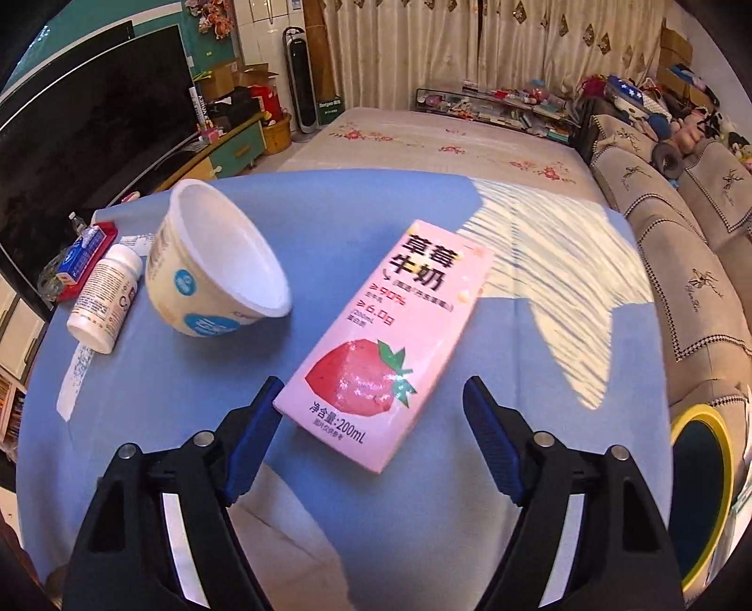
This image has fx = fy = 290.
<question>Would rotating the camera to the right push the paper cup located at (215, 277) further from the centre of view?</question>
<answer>yes</answer>
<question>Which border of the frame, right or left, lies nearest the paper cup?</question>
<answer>left</answer>
